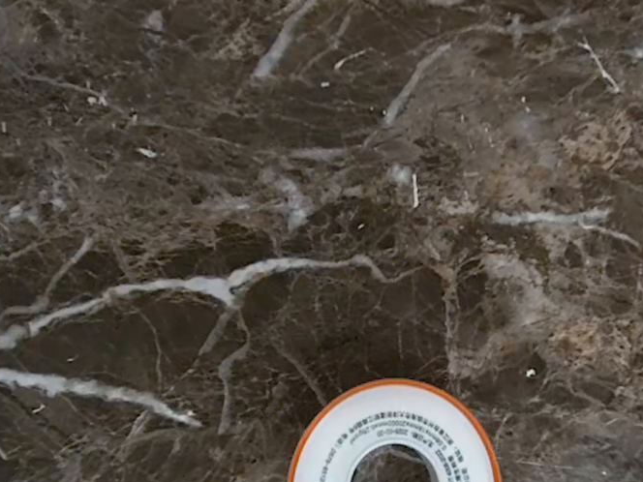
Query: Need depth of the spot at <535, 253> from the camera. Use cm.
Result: Around 24.9 centimetres
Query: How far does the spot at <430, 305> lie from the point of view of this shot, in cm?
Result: Around 24.6 centimetres
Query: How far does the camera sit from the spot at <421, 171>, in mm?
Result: Around 258 millimetres
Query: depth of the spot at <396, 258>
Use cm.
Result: Around 25.1 centimetres
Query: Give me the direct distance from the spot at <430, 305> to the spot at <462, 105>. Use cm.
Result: Around 7.8 centimetres
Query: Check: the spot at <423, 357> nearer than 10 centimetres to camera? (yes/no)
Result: No
